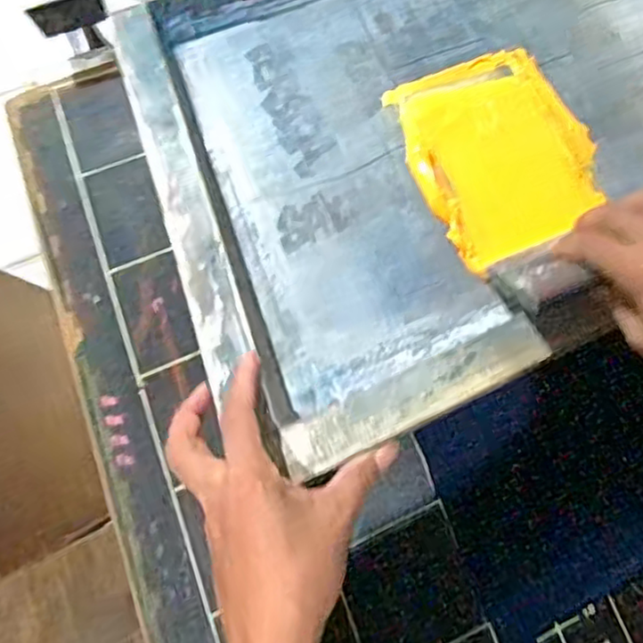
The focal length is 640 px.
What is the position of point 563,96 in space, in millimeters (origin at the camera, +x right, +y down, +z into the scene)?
(223, -208, 534)

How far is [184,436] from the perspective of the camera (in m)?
0.455

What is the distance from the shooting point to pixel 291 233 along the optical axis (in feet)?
1.770

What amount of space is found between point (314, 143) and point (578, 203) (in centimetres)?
23.7

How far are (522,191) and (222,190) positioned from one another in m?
0.257

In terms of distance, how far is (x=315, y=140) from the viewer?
0.560 metres

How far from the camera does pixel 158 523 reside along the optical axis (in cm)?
60.4

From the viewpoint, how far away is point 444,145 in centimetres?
53.4

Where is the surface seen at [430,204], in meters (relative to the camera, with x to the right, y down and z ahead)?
(0.093, -0.102, 0.525)

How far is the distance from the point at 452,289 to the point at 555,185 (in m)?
0.131

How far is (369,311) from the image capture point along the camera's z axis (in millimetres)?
512

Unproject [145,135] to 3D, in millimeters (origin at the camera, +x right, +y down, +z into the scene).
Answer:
(-141, -157, 535)

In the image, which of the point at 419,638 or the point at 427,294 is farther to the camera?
the point at 419,638

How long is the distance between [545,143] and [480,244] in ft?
0.379

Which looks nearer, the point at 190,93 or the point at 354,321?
the point at 354,321

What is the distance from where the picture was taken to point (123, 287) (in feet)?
2.066

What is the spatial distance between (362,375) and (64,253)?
31.7cm

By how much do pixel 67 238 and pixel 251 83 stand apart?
8.74 inches

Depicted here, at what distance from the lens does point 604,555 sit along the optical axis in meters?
0.571

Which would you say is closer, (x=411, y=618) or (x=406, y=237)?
(x=406, y=237)

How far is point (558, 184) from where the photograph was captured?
0.512m
